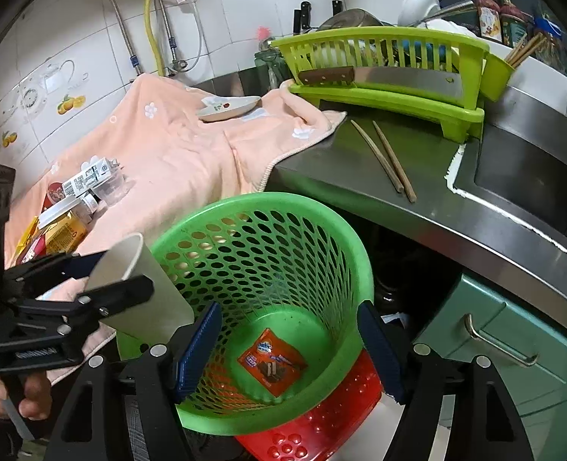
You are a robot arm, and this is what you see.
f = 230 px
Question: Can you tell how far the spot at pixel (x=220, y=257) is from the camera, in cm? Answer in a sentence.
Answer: In camera coordinates, the spot at pixel (x=220, y=257) has a depth of 34.0 cm.

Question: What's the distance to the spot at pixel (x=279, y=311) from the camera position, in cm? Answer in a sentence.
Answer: Relative to the camera, the spot at pixel (x=279, y=311) sits at a depth of 42.8 cm.

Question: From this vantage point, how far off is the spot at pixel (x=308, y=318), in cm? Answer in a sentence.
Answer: Seen from the camera, the spot at pixel (x=308, y=318) lies at a depth of 40.4 cm.

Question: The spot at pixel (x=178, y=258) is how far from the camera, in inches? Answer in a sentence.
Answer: The estimated depth of the spot at pixel (x=178, y=258) from the camera is 11.8 in.

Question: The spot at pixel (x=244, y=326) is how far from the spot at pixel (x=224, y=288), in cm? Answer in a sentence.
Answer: A string stretched from the spot at pixel (x=224, y=288) to the spot at pixel (x=244, y=326) would measure 10.7 cm.

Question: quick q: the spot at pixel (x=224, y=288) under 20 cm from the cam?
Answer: no

